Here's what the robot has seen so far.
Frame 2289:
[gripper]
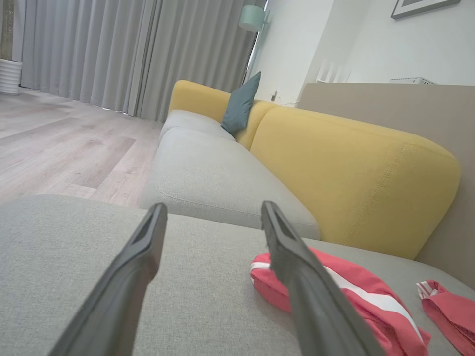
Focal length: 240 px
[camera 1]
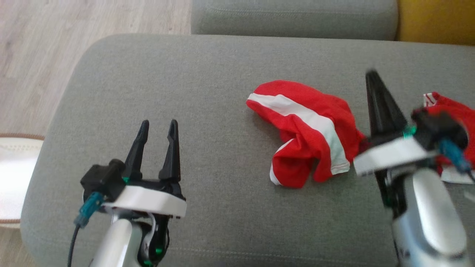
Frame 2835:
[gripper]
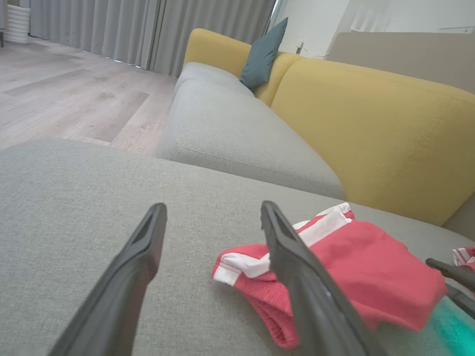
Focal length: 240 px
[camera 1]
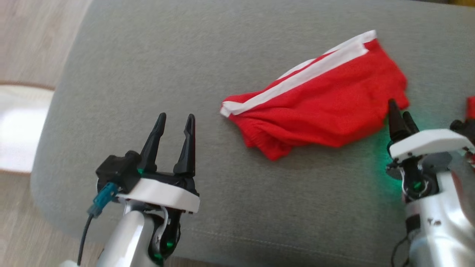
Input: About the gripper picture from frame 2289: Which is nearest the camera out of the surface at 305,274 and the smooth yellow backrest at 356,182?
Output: the surface at 305,274
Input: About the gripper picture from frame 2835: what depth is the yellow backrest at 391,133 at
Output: 0.71 m
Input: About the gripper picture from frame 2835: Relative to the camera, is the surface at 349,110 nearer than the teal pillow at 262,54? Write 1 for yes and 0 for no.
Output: 1
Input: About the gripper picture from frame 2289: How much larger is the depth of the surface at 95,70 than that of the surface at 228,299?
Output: 2.86 m
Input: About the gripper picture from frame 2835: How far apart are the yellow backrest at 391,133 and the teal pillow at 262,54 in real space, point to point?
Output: 1.36 m
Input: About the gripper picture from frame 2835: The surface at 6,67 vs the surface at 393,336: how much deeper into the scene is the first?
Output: 1.37 m
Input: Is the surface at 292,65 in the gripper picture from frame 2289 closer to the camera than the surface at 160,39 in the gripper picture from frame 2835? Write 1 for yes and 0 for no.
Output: 1
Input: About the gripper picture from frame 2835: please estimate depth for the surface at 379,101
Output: 0.79 m
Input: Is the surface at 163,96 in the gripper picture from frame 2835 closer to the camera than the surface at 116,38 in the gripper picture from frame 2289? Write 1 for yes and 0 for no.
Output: 1
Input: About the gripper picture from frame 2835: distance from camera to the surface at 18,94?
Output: 1.29 m
